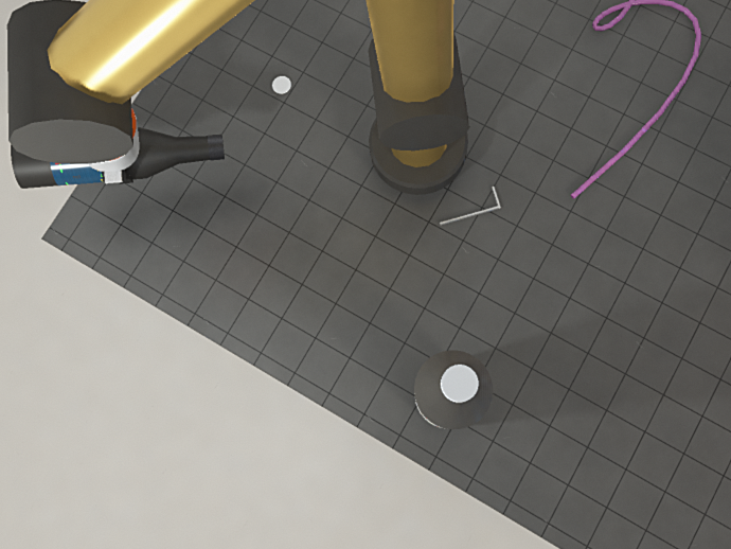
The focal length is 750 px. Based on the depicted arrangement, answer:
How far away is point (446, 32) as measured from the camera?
63.7 cm

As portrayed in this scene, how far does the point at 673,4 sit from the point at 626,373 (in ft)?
1.612

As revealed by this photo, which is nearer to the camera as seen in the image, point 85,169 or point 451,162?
point 85,169

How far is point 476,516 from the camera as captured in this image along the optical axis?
1.506 metres

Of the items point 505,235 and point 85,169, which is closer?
point 85,169

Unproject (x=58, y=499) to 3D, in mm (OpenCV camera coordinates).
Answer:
(-641, 471, 1572)

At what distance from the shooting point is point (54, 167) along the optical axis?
2.754 ft

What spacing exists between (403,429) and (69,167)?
19.34 inches

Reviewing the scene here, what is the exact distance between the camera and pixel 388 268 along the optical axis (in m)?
0.940

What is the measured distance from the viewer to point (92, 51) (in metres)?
0.555

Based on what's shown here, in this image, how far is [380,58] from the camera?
685mm

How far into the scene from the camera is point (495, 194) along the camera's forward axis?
94.6 centimetres

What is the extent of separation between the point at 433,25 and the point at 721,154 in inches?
20.48

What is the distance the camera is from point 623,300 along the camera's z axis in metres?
0.912

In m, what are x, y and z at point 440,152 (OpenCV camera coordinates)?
(0.091, -0.149, 0.905)

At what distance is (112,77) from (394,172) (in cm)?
42.7

